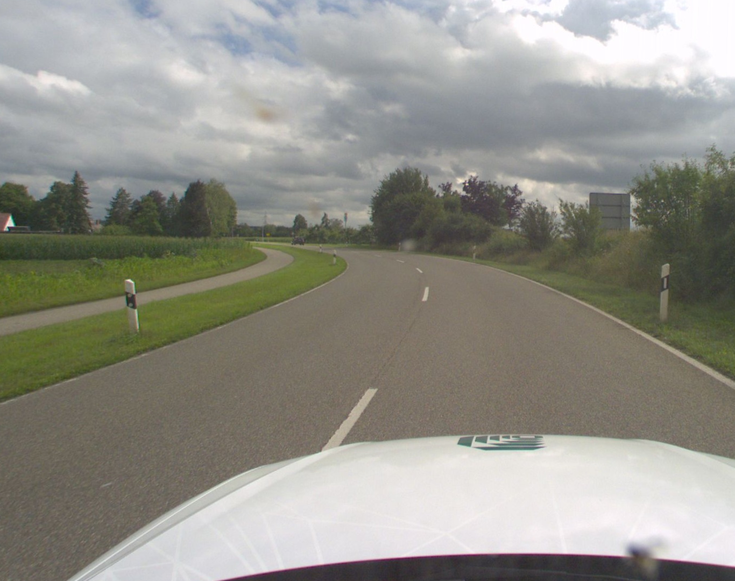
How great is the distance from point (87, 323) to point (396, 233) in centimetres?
6072

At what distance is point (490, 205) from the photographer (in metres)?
67.2

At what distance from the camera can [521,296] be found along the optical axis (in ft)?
44.1

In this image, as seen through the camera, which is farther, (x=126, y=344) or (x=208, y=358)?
(x=126, y=344)

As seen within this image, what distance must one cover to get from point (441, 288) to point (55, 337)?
31.5 ft

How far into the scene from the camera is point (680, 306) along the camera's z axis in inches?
403

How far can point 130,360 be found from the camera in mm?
8436

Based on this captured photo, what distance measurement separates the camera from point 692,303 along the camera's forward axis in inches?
406

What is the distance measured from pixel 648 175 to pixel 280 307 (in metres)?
11.6

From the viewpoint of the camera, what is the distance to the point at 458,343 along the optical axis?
7.86 m

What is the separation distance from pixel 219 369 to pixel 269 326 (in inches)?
137

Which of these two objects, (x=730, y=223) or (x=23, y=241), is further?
(x=23, y=241)

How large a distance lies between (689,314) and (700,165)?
7677 millimetres

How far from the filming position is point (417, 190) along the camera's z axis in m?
75.9

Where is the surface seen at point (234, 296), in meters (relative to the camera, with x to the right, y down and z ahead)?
(-3.82, 0.11, 17.65)

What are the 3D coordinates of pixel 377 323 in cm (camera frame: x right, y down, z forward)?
(29, 61, 1031)

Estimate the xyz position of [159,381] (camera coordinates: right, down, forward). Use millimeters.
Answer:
(-2311, 1017, 7073)

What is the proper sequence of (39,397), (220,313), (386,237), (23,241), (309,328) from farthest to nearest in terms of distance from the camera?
(386,237) → (23,241) → (220,313) → (309,328) → (39,397)

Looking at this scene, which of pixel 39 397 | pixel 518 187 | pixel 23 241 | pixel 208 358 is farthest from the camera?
pixel 23 241

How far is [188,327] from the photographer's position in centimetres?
1086

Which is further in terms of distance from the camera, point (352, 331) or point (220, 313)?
point (220, 313)

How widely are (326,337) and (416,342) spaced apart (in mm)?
1697

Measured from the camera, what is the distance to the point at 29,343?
10.5m
